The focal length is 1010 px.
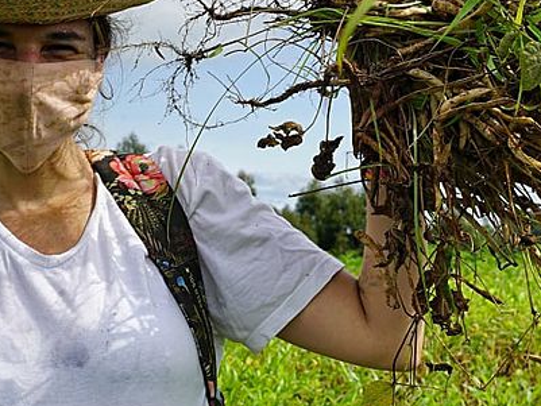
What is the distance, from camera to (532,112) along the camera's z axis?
1293 millimetres

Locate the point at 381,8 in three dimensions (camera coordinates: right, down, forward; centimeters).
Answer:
(14, -25, 130)

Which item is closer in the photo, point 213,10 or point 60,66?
point 213,10

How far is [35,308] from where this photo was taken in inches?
65.6

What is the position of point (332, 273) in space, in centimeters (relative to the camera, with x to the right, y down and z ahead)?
(10, 12, 167)

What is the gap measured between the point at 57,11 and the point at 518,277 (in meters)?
6.47

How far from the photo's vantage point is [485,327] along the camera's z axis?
5684 mm

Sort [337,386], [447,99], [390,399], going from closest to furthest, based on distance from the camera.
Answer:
[447,99] → [390,399] → [337,386]

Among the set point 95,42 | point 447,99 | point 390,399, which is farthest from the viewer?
point 95,42

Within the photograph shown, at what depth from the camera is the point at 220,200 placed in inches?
67.5

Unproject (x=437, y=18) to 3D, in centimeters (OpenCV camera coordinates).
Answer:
(22, -24, 130)

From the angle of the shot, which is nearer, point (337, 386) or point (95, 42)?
point (95, 42)

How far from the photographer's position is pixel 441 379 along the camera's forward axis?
4390mm

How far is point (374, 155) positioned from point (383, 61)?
5.2 inches

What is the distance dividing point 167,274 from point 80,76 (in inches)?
15.5

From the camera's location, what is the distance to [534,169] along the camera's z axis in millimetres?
1293

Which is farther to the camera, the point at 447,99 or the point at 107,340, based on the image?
the point at 107,340

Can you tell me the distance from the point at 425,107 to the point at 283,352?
380cm

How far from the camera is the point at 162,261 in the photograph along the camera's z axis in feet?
5.49

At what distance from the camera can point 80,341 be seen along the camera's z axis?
5.30ft

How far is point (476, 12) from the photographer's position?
125cm

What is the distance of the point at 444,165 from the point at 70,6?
782 millimetres

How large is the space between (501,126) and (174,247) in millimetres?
653
